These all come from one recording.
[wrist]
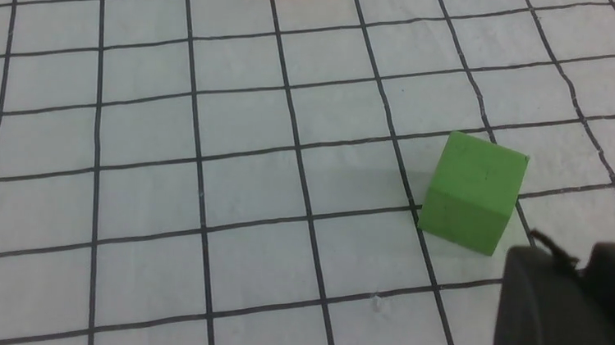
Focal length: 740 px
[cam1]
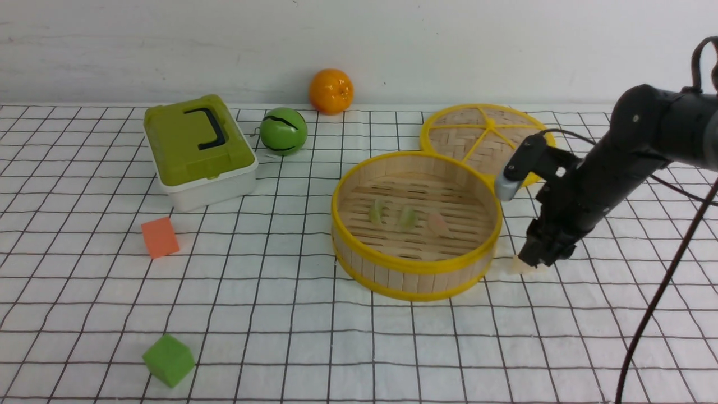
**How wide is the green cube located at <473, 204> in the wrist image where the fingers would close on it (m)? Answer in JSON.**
{"value_m": 0.035}

